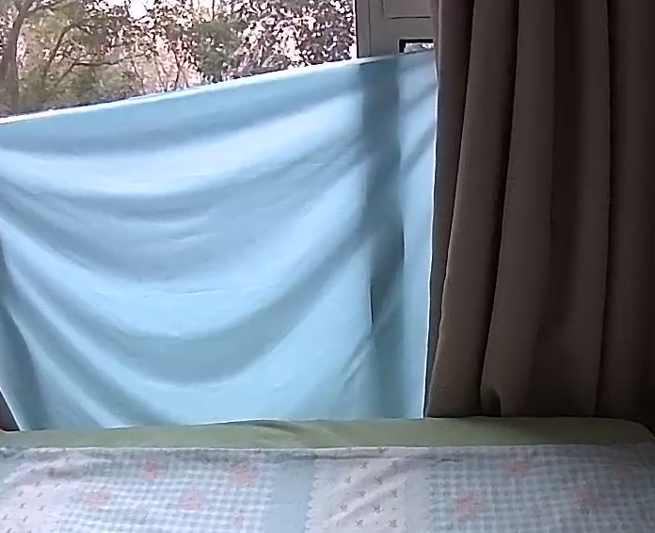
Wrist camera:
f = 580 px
closest to cam between the spot at pixel (x=332, y=51) and the spot at pixel (x=197, y=482)? Reply in plain English. Answer: The spot at pixel (x=197, y=482).
Of the spot at pixel (x=16, y=167) and the spot at pixel (x=632, y=268), which sits deeper in the scene? Reply in plain English. Answer: The spot at pixel (x=16, y=167) is farther.
How far is the spot at pixel (x=169, y=206) from the spot at pixel (x=197, y=482), in millimeters? Reply in plain English. Answer: It's about 562 millimetres.
